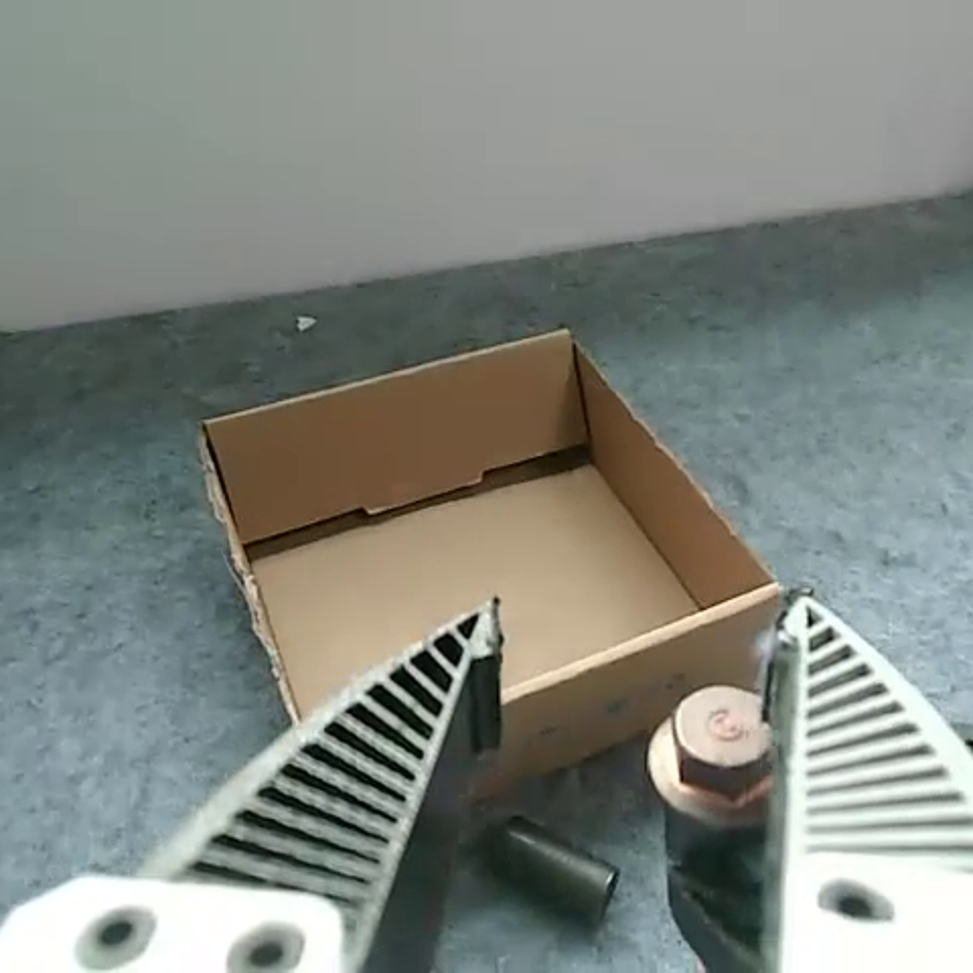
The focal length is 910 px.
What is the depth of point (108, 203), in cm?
43.3
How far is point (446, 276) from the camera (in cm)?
50.6
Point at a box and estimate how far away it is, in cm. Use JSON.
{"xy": [694, 639], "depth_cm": 27.8}
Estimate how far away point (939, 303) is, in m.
0.506
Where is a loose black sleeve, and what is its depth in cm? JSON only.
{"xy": [556, 866], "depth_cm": 25.8}
